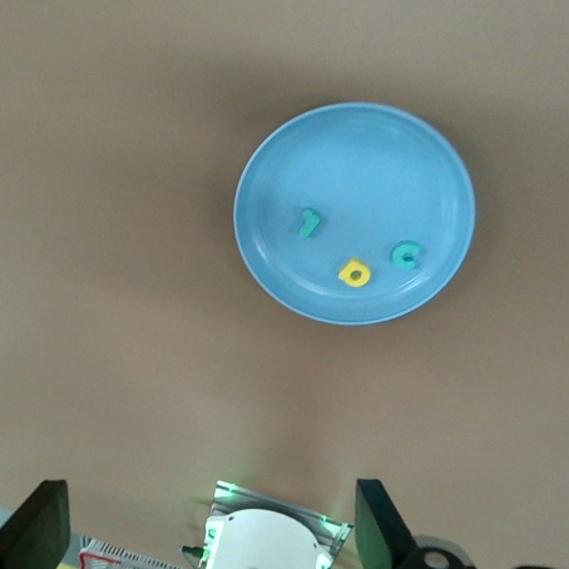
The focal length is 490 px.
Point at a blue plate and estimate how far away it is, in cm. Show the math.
Location: (356, 197)
Edges: (234, 213), (474, 213)
Apparent span = 474 - 234 = 240 px
Real span ~ 19.5 cm
Depth = focal length * real span / apparent span = 490 * 19.5 / 240 = 39.8 cm
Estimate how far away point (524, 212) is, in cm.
39.6
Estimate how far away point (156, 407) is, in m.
0.62
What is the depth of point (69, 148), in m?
0.45
